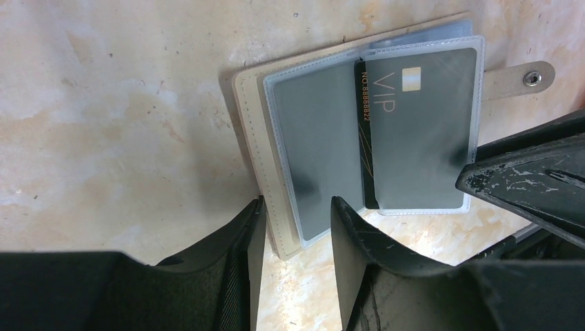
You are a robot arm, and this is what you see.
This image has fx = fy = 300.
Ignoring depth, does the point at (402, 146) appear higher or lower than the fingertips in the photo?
Higher.
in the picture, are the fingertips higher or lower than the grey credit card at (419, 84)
Lower.
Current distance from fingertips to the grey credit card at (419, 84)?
Approximately 82 millimeters.
